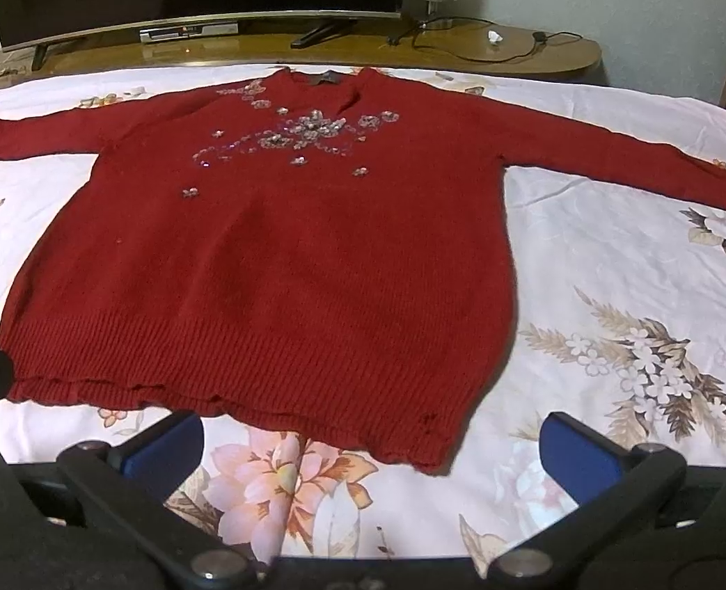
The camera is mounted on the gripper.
Query: is the pale pink floral bedsheet located at (701, 378) nearer to camera compared to pixel (542, 573)
Return a boolean.
Result: false
Query: Quick check: how far is pixel (278, 451) from pixel (150, 373)? Give it in mm.
Result: about 103 mm
Query: I want to know how far pixel (106, 26) is from the camera. Give it in mm.
Result: about 1114 mm
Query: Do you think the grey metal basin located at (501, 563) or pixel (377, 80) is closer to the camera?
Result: grey metal basin not found
